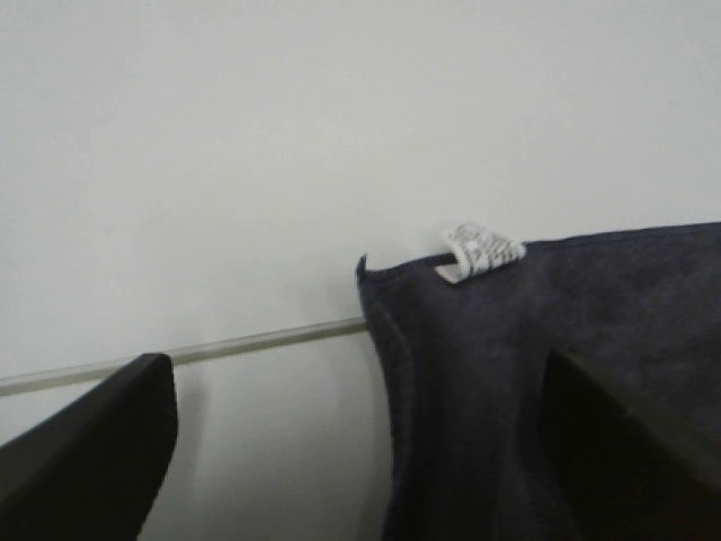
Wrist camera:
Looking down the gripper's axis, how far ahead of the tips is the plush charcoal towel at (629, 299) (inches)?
approx. 2.7 inches
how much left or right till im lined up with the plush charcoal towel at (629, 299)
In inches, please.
right by 3.7 inches
